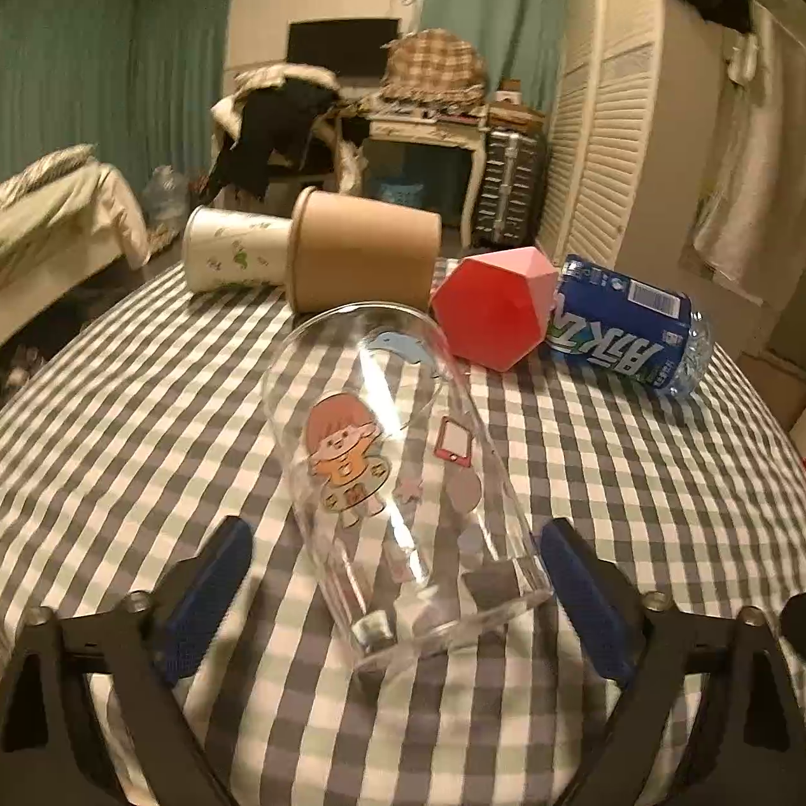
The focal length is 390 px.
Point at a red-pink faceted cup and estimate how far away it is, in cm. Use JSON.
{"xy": [493, 310], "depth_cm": 20.9}
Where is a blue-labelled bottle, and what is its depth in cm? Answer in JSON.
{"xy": [627, 326], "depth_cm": 20.2}
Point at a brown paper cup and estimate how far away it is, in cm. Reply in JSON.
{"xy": [360, 259], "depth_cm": 22.0}
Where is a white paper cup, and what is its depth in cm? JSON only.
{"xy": [232, 249], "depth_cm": 25.2}
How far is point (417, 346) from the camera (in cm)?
12.3
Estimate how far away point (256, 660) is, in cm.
10.1
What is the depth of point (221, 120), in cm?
117.4
